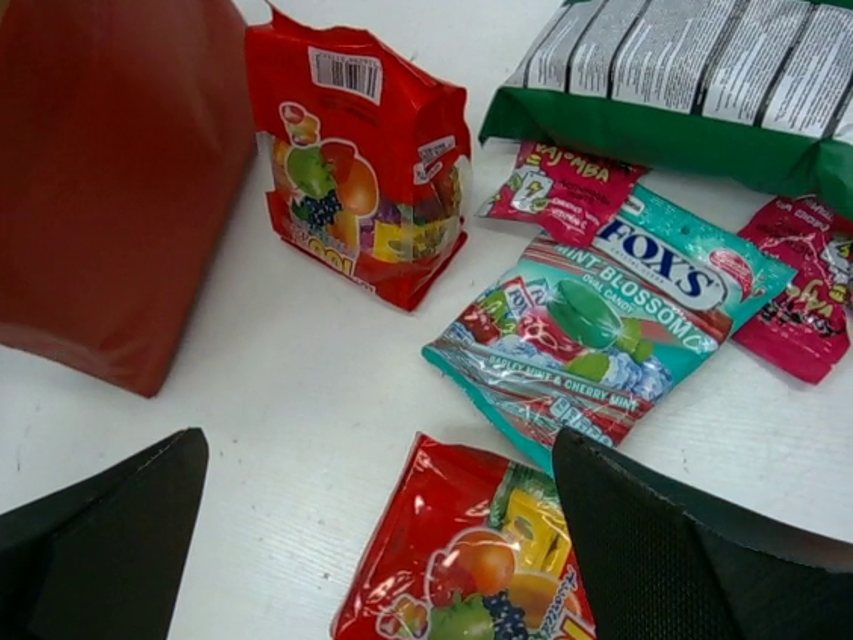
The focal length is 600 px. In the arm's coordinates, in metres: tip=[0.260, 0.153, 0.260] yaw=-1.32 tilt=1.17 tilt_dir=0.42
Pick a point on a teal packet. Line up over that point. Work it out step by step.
Teal packet: pixel (604, 318)
Where the gripper would land: (518, 475)
Offset right in the image ≈ 0.053 m
Offset up in the image ≈ 0.092 m
Image right, in the arm's axes = (cos(yaw), sin(yaw)) = (cos(-1.32), sin(-1.32)) = (0.248, -0.969)
Image up, in the arm's axes = (-sin(yaw), cos(yaw)) = (0.969, 0.248)
Move = offset right × image right + offset up × image up = 0.053 × (0.248, -0.969) + 0.092 × (0.969, 0.248) = (0.102, -0.029) m
Target = tip + move = (0.260, 0.153) + (0.102, -0.029) = (0.362, 0.124) m
Length of the move = √(0.102² + (-0.029)²) = 0.106 m
Already lined up (within 0.02 m)? 0.106 ≥ 0.02, so no
